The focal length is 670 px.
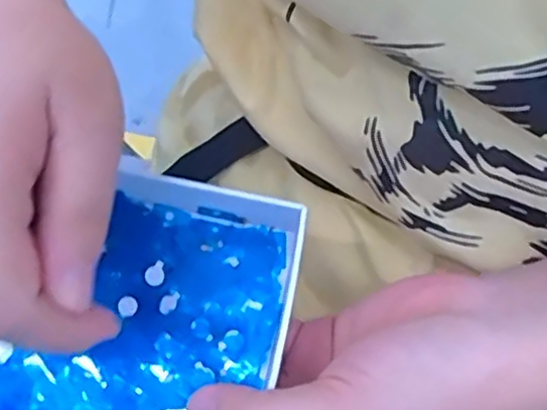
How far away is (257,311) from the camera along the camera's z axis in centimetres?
24.6

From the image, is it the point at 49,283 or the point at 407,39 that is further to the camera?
the point at 407,39

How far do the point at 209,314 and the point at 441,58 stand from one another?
11.7 centimetres

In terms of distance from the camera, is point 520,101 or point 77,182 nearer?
point 77,182

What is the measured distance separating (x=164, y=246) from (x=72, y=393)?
0.210ft

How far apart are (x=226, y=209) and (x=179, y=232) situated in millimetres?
20

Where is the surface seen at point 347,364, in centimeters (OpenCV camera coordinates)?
(2.2, 4.9, 20.3)

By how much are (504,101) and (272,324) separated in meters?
0.11

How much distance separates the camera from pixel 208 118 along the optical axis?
0.37 metres

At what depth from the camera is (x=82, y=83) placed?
0.19 m

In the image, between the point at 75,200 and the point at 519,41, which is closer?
the point at 75,200

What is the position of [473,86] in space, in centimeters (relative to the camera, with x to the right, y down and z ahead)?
(6.1, -3.5, 21.5)

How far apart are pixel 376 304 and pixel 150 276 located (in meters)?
0.08

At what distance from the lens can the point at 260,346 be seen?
0.793 ft

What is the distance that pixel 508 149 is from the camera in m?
0.25

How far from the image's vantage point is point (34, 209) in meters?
0.18

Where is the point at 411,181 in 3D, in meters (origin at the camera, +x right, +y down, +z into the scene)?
(0.052, -0.008, 0.266)

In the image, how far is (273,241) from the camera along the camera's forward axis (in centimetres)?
25.8

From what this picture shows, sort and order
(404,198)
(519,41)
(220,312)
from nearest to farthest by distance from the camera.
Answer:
(519,41) < (220,312) < (404,198)

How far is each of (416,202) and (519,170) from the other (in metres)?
0.04

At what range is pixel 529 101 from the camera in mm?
217

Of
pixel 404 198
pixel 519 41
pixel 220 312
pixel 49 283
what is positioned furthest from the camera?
pixel 404 198

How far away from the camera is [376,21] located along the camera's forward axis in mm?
214
